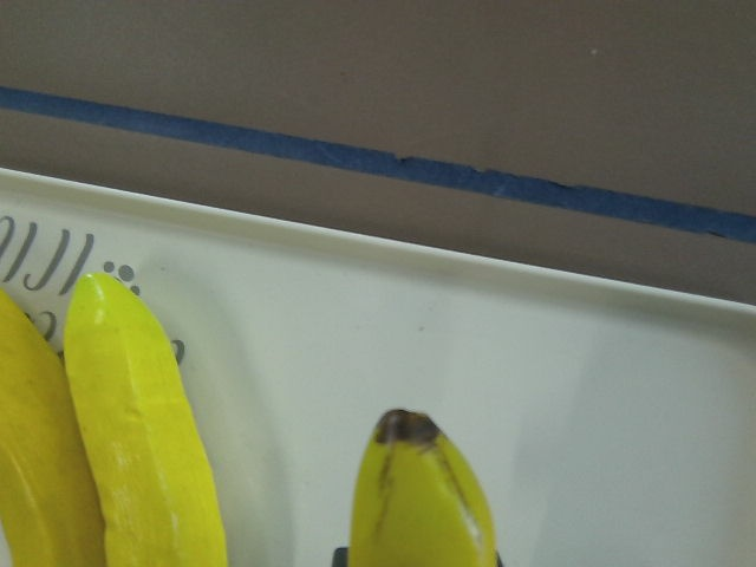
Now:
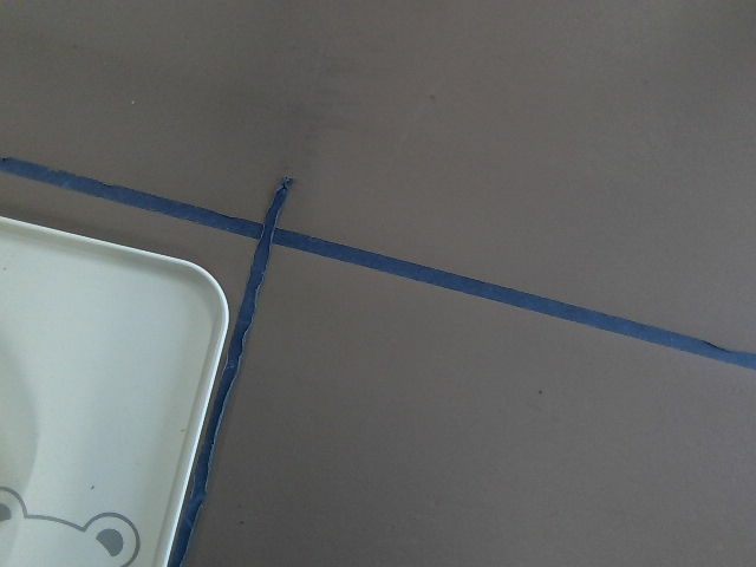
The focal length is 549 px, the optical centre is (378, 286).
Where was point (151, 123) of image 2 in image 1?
[631, 82]
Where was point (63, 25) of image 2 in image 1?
out of view
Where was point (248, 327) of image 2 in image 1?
out of view
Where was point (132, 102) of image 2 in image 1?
[596, 52]
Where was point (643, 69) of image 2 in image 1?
out of view
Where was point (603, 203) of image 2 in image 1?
out of view
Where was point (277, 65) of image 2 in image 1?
out of view
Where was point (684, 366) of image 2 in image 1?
out of view
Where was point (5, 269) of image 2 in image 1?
[419, 330]
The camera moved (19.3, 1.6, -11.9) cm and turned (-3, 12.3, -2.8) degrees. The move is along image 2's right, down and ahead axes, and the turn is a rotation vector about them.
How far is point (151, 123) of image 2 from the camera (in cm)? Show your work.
In image 1: (631, 82)
Lens distortion: small
Corrected for the turn = (631, 82) rotated by (3, -12.3, 2.8) degrees = (512, 74)
Parallax in x = 512 − 151 = 361 px
Pixels from centre = 512 − 378 = 134 px
Depth = (focal length × move right − pixels from centre × move ahead) ÷ parallax = (549 × 19.3 − 134 × (-11.9)) ÷ 361 = (10595.7 − (-1594.6)) ÷ 361 = 12190.3 ÷ 361 = 33.8 cm
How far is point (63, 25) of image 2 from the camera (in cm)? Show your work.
In image 1: out of view, so can't triangulate
Depth by eye ≈ 33.7 cm
